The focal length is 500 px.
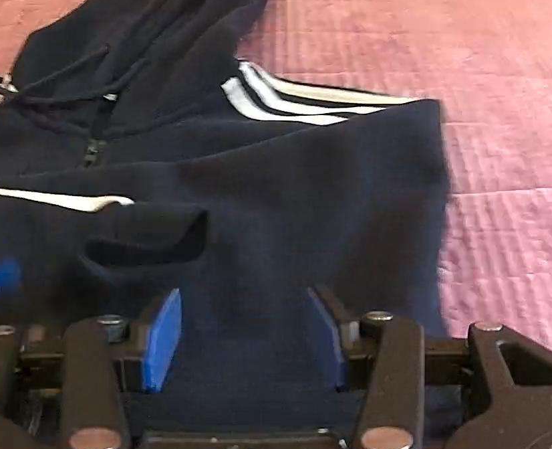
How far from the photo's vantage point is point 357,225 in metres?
0.281

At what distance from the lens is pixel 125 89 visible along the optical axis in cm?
35.9

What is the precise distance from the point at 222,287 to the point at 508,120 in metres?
0.258

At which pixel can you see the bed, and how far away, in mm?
[539,30], 444 mm

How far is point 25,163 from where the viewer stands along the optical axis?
1.075 ft

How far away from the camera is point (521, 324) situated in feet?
0.842

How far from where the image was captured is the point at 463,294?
0.271 meters

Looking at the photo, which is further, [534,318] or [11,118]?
[11,118]

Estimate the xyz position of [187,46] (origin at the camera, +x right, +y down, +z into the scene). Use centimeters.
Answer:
(-7.2, -14.5, 38.5)

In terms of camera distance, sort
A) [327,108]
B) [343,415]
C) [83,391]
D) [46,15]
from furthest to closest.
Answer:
[46,15], [327,108], [343,415], [83,391]

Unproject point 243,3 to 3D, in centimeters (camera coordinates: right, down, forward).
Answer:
(-2.8, -20.2, 42.4)

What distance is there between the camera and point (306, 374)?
240 mm

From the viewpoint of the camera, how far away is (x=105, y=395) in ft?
0.226

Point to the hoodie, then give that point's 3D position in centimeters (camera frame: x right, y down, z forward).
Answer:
(212, 137), at (-4.4, -6.0, 33.6)

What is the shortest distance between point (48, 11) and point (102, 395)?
56.4 cm

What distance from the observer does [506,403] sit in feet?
0.214

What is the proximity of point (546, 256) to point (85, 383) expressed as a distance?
0.292 m

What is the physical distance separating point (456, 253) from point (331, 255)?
0.264ft

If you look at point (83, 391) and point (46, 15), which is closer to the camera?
point (83, 391)
